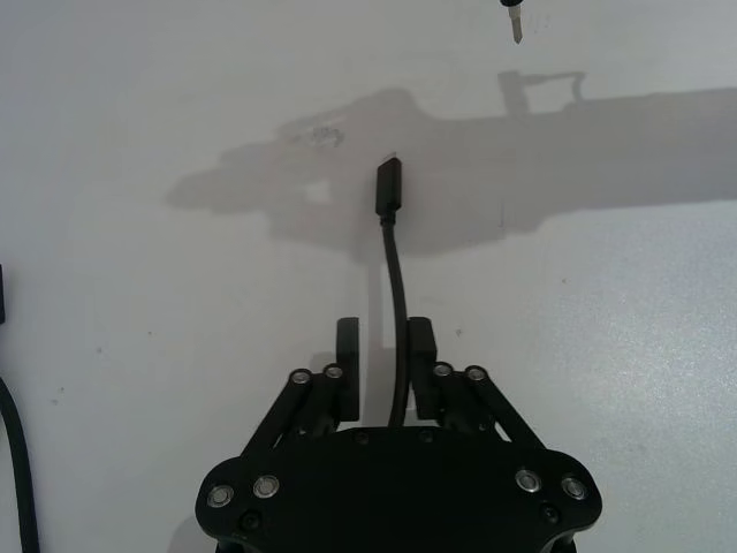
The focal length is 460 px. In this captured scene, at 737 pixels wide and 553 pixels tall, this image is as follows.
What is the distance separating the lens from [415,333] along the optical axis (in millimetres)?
162

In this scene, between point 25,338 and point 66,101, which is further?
point 66,101

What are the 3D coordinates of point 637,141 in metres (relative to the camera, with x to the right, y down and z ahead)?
(0.144, -0.073, 0.239)

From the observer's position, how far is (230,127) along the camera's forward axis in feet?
0.745

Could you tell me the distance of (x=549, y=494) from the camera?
9.9 centimetres

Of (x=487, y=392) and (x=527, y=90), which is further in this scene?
(x=527, y=90)

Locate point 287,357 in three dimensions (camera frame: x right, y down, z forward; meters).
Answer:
(-0.030, 0.029, 0.168)

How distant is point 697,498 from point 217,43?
12.16 inches

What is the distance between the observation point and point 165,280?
0.181 meters

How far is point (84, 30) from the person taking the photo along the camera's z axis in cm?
26.0

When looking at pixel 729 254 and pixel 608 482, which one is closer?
pixel 608 482

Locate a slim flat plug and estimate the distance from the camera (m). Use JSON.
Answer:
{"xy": [389, 190], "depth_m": 0.198}

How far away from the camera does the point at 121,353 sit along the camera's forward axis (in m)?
0.165

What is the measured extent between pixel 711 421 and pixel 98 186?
0.268 meters

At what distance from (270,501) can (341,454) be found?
1.9 centimetres

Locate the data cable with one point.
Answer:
(396, 288)

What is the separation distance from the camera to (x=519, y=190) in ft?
0.710

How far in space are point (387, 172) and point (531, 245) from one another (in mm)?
72

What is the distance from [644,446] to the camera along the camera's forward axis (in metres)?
0.158
